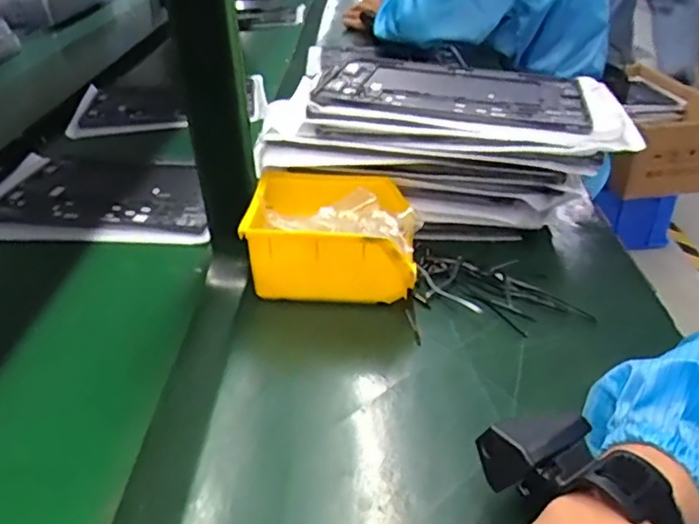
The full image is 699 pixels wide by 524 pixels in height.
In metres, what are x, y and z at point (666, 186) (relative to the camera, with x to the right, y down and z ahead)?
(0.871, -0.207, 1.651)

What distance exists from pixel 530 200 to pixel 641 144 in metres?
0.100

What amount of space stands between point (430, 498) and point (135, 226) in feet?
1.360

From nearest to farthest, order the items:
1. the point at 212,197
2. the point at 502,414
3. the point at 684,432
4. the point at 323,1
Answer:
the point at 684,432
the point at 502,414
the point at 212,197
the point at 323,1

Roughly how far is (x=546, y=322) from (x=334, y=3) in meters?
1.211

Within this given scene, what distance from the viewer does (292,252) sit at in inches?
18.65

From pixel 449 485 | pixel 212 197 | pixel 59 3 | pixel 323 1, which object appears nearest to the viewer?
pixel 449 485

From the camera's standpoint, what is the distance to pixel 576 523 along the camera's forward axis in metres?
0.285

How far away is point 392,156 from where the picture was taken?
53.5 centimetres

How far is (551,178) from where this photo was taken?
0.528 metres

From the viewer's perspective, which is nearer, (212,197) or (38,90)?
(212,197)

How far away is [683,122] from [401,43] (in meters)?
0.929

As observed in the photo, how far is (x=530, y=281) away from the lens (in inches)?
20.84

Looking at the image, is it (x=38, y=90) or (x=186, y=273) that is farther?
(x=38, y=90)

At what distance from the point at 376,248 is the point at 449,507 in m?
0.193

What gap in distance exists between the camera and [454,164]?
1.753 ft

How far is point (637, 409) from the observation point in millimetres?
336

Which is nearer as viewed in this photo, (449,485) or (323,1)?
(449,485)

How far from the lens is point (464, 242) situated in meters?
0.589

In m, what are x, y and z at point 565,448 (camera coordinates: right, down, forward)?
(0.120, 0.103, 0.333)

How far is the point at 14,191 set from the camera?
687 millimetres

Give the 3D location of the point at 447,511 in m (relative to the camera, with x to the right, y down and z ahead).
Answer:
(0.058, 0.147, 0.354)

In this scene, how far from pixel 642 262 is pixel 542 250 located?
135.0cm
